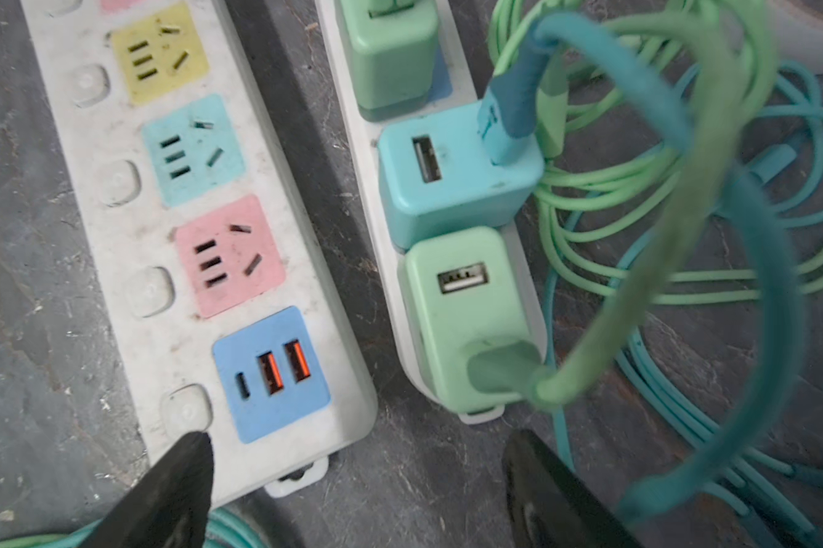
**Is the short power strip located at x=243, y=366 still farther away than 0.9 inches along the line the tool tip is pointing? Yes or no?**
Yes

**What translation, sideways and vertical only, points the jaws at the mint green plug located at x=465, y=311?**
Shift 1.0 inches to the right and 1.0 inches up.

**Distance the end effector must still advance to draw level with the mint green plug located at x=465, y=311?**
0.8 inches.

